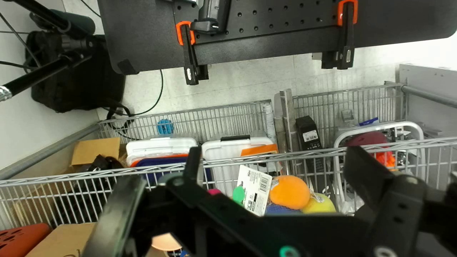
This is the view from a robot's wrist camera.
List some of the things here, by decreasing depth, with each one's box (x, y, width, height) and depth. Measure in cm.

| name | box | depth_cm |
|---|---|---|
| metal wire basket | [99, 100, 172, 43] | 127.6 |
| black backpack | [25, 31, 101, 81] | 106.6 |
| black box | [296, 116, 36, 79] | 103.6 |
| cardboard box | [5, 138, 121, 88] | 83.6 |
| cardboard box | [26, 223, 140, 34] | 61.5 |
| orange plastic container | [0, 223, 51, 34] | 61.3 |
| yellow ball | [302, 193, 34, 21] | 53.3 |
| orange plush ball | [270, 175, 40, 35] | 52.9 |
| black and orange clamp | [176, 21, 33, 64] | 44.5 |
| black and orange clamp | [322, 0, 36, 70] | 41.3 |

